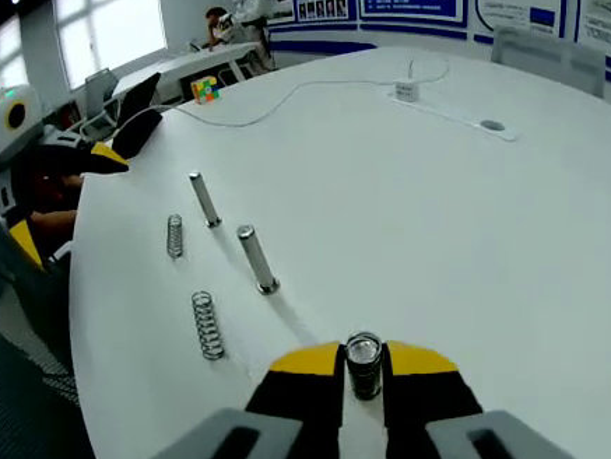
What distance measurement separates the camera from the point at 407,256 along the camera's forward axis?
217 millimetres

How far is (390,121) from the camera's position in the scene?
1.343 ft

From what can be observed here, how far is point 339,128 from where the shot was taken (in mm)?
412

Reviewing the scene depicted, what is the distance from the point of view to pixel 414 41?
6.500 ft

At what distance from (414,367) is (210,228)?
0.802 ft

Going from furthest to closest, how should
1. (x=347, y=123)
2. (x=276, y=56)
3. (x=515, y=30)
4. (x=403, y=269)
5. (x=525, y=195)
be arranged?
(x=276, y=56)
(x=515, y=30)
(x=347, y=123)
(x=525, y=195)
(x=403, y=269)

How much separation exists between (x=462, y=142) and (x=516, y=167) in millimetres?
85

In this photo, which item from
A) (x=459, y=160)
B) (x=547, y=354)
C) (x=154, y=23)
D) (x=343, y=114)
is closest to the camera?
(x=547, y=354)

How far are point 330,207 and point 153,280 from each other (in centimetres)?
18.3

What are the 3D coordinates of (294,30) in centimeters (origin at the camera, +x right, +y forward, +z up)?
(-26.5, 320.7, 255.3)

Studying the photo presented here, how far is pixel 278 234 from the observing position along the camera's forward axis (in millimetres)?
262

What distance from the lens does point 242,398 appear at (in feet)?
0.521

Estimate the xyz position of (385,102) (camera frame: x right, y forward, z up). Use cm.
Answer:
(13.5, 47.3, 22.4)

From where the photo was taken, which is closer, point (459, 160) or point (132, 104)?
point (459, 160)

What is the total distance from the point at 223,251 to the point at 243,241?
8.5cm

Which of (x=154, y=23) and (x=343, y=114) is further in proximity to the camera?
(x=154, y=23)

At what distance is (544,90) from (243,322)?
2.660ft

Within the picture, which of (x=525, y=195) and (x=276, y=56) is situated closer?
(x=525, y=195)

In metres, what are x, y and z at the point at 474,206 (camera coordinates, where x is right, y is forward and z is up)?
(0.158, 0.243, 0.020)

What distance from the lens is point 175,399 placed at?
6.32 inches

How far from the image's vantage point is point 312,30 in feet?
9.636

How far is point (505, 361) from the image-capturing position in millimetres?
137

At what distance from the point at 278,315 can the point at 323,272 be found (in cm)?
4.8
